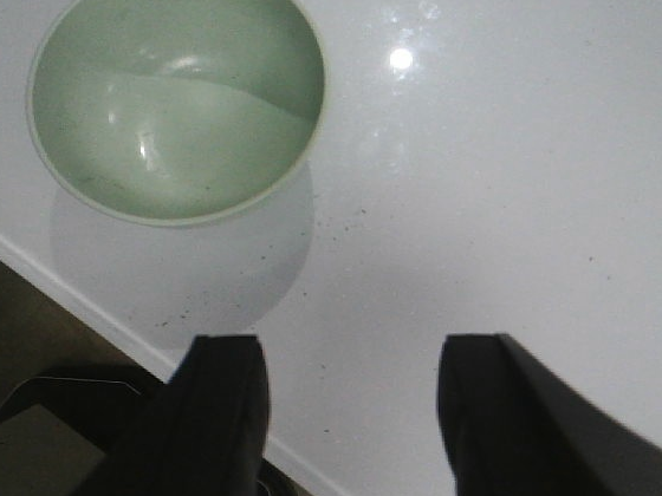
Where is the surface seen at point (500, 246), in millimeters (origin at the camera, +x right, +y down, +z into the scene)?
(90, -1, 310)

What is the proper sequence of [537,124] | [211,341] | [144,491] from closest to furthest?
[144,491]
[211,341]
[537,124]

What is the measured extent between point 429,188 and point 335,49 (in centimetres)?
10.0

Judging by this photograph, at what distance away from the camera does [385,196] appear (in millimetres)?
315

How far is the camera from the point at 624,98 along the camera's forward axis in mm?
332

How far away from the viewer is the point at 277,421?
0.943ft

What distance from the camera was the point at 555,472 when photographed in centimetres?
7.9

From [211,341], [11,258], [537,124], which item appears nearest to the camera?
[211,341]

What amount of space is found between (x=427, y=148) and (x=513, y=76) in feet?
0.228

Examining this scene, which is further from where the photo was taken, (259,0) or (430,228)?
(430,228)

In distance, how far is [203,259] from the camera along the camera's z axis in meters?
0.305

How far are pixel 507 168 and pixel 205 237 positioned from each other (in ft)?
0.556

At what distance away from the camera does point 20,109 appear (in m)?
0.322

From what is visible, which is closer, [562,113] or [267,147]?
[267,147]

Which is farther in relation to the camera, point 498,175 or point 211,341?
point 498,175

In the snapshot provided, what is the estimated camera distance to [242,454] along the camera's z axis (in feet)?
0.295

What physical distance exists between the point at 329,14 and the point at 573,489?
0.318 metres

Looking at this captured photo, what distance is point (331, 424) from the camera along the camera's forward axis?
288 mm

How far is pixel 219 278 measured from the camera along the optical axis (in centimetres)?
30.3

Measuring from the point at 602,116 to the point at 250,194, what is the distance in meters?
0.204

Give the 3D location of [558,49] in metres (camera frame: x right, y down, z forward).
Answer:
(0.134, -0.118, 0.339)

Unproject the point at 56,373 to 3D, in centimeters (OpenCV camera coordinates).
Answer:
(-47.0, 21.5, 102.2)

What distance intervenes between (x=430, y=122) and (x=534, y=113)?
60mm
